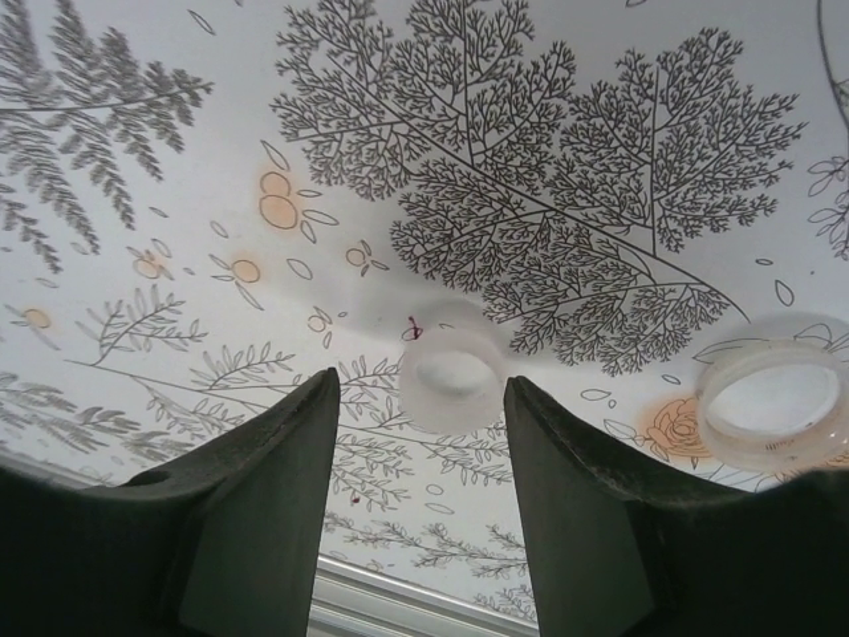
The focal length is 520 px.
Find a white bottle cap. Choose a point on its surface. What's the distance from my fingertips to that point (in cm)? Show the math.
Where the fingertips would meet: pixel (421, 383), depth ≈ 14.9 cm
White bottle cap: pixel (451, 378), depth ≈ 16.8 cm
Ahead = object depth - fingertip depth = 16.8 - 14.9 = 1.9 cm
Right of the fingertips ≈ 1.0 cm
Down from the fingertips ≈ 0.1 cm
Distance = √(ahead² + right² + down²) = √(1.9² + 1.0² + 0.1²) = 2.1 cm
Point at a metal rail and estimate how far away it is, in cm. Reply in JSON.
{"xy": [398, 597], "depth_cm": 24.9}
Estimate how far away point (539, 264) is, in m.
0.140
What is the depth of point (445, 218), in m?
0.137
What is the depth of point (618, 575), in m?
0.062
